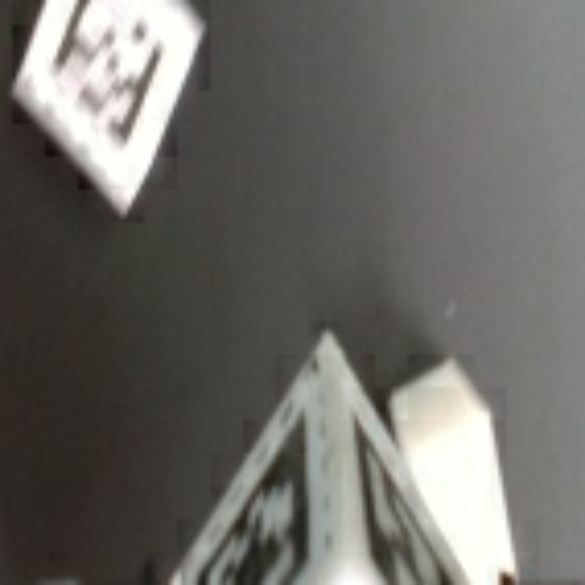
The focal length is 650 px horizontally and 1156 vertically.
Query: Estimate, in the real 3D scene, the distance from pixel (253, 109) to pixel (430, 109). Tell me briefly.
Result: It comes to 5.4 cm.
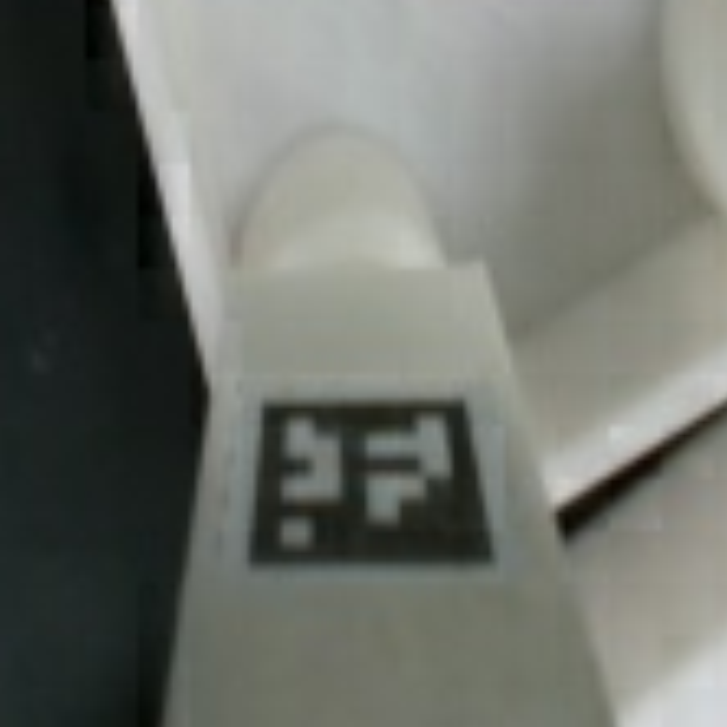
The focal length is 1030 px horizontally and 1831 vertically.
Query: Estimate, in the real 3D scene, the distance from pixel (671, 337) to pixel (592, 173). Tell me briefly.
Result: It comes to 1.9 cm.
